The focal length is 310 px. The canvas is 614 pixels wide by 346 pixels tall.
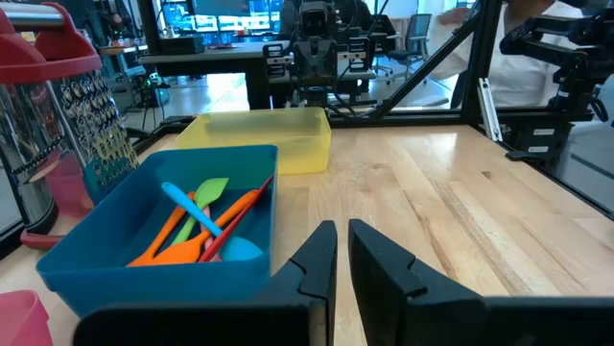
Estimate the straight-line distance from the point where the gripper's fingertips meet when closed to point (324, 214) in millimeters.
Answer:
304

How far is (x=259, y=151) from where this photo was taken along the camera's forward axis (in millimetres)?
444

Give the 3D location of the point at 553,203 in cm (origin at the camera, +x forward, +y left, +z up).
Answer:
(41.4, -32.8, -3.6)

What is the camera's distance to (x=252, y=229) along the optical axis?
383 mm

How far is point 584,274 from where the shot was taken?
301 millimetres

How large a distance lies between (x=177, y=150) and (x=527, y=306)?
0.47 meters

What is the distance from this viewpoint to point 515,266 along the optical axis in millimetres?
314

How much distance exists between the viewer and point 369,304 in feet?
0.26

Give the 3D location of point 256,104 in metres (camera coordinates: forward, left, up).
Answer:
(1.105, 0.189, 0.256)

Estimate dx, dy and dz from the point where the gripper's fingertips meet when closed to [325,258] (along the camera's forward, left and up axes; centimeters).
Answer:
(-3.4, 0.6, -0.1)

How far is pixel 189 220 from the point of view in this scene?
0.38 metres

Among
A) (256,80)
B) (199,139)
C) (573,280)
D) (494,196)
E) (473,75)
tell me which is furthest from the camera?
(256,80)

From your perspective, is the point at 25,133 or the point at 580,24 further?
the point at 580,24

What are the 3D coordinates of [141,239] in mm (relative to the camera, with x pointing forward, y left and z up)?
(368, 201, -75)

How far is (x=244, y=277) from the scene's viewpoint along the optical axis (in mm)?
233

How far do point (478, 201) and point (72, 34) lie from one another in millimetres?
553

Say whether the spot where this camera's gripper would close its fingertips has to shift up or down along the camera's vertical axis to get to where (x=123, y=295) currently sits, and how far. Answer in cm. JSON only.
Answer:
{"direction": "down", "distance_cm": 7.2}

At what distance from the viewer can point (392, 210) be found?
41.5 centimetres

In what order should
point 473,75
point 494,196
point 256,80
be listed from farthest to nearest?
1. point 256,80
2. point 473,75
3. point 494,196

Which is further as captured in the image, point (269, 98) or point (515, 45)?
point (269, 98)

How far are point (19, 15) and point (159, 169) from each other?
0.22 metres

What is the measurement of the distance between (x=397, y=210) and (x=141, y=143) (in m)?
0.54

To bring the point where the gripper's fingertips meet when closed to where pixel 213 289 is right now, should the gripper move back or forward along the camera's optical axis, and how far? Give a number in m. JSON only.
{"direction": "forward", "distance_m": 0.125}

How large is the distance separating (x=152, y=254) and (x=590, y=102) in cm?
94.4

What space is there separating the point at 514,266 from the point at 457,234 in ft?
0.21

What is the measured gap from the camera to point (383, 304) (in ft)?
0.23

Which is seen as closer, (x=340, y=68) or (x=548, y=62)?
(x=340, y=68)
